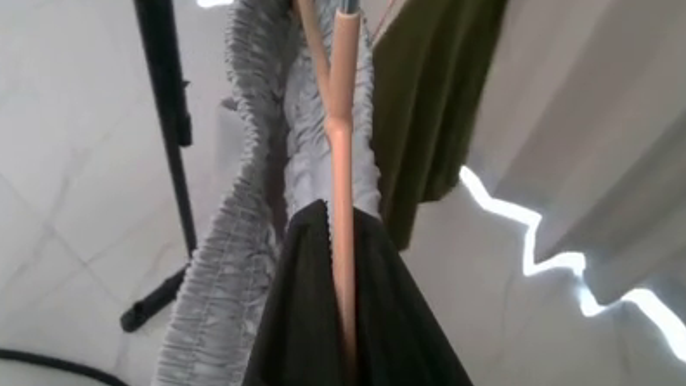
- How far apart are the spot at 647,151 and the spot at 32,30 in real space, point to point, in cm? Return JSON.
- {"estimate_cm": 161.0}
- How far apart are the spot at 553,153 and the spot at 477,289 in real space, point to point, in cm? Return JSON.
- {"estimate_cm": 35.8}
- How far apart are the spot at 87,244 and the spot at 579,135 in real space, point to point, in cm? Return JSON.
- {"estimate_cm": 112.0}
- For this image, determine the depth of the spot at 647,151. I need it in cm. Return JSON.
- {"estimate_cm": 109.8}
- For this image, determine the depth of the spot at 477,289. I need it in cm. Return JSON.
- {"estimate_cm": 136.8}
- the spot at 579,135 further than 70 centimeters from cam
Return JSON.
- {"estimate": true}
